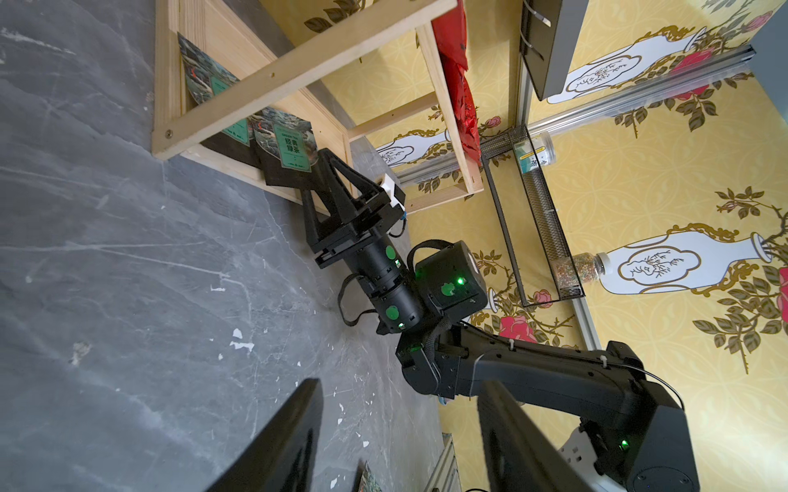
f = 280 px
The green label at x=239, y=132 right of the gripper? Return JSON.
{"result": false}
How far forward of the tool tip is the green label at x=239, y=132, along the tool axis? (Unit: centimeters) Return JSON.
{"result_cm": 20.3}
Up or down, and how much, to bring the fingers in line with the green label at x=239, y=132 in the wrist camera picture? (Unit: centimeters) Return JSON. Positive means down.
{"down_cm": -5.6}
